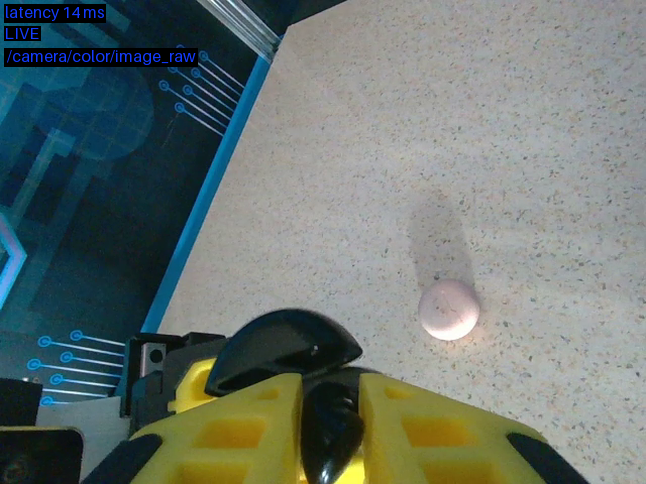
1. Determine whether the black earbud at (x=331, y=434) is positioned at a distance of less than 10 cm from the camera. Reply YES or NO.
YES.
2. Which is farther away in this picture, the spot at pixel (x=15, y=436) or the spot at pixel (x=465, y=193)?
The spot at pixel (x=465, y=193).
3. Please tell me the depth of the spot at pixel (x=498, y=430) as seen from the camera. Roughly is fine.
About 6 cm.
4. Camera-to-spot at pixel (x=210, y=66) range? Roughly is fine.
About 75 cm.
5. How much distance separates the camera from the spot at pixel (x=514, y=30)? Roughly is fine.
About 39 cm.
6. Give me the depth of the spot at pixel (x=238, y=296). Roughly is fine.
About 53 cm.
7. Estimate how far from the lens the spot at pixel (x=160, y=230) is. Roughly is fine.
About 72 cm.
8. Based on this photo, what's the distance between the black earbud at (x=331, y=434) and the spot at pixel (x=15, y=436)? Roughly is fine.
About 10 cm.
